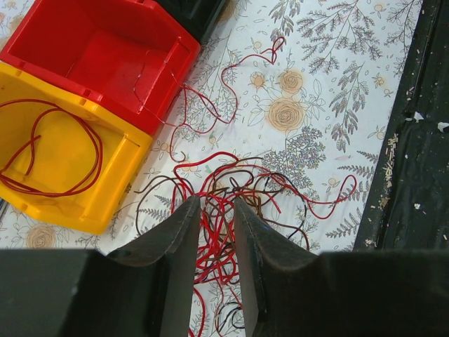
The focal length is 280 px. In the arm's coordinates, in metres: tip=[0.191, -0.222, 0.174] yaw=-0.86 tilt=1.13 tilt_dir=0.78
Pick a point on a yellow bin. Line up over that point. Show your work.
Yellow bin: at (64, 152)
Where the gripper would land: (238, 222)
Error right in the picture: about -0.216 m
Error up in the picture: about 0.086 m
Picture right, in the arm's axes = (cos(yaw), sin(yaw)) = (cos(-0.86), sin(-0.86)) = (0.652, -0.758)
Picture up, in the arm's axes = (-sin(yaw), cos(yaw)) = (0.758, 0.652)
Move = error right * picture right + error up * picture up = -0.216 * (0.652, -0.758) + 0.086 * (0.758, 0.652) = (-0.076, 0.220) m
Target = tip + move = (0.191, -0.222) + (-0.076, 0.220) = (0.115, -0.002) m
Distance to move = sqrt((-0.076)^2 + 0.220^2) = 0.233 m
Lined up to begin with (within 0.02 m)? 0.233 >= 0.02, so no
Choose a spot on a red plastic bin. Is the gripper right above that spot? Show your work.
Red plastic bin: at (91, 48)
Where the gripper would land: (238, 222)
Error right in the picture: about -0.196 m
Error up in the picture: about 0.232 m
Picture right, in the arm's axes = (cos(yaw), sin(yaw)) = (cos(-0.86), sin(-0.86)) = (0.652, -0.758)
Picture up, in the arm's axes = (-sin(yaw), cos(yaw)) = (0.758, 0.652)
Move = error right * picture right + error up * picture up = -0.196 * (0.652, -0.758) + 0.232 * (0.758, 0.652) = (0.048, 0.300) m
Target = tip + move = (0.191, -0.222) + (0.048, 0.300) = (0.239, 0.078) m
Distance to move = sqrt(0.048^2 + 0.300^2) = 0.304 m
Lined up (within 0.02 m)? 0.304 >= 0.02, so no
